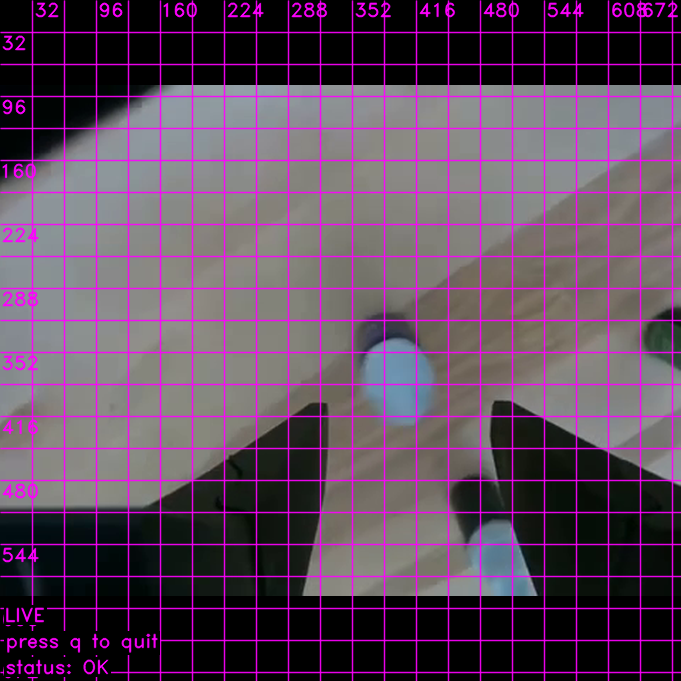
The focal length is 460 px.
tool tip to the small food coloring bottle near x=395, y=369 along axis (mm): 8
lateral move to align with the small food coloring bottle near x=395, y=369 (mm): left 4
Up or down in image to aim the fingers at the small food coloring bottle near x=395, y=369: up
